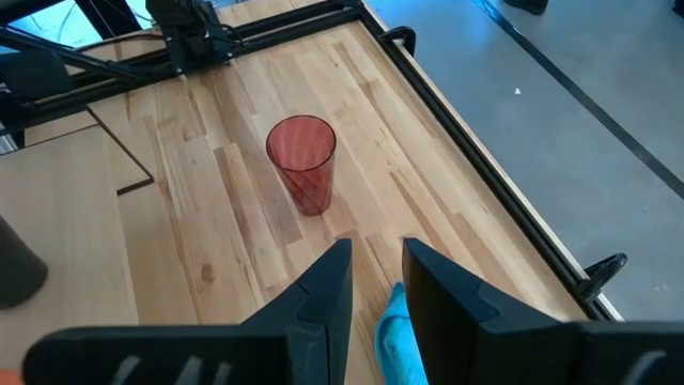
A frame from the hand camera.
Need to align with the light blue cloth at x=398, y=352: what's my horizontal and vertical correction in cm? 5.0 cm right, 27.8 cm down
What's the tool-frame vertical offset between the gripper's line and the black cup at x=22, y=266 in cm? 12.4 cm down
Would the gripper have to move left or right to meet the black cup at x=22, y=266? left
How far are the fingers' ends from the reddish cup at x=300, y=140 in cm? 39.7 cm
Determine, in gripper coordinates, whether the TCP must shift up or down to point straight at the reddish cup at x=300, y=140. down
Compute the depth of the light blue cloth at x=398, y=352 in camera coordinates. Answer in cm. 42.8 cm
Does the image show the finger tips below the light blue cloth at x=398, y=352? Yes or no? no
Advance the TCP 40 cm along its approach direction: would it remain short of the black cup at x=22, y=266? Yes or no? no
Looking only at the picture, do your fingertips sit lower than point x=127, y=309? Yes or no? no
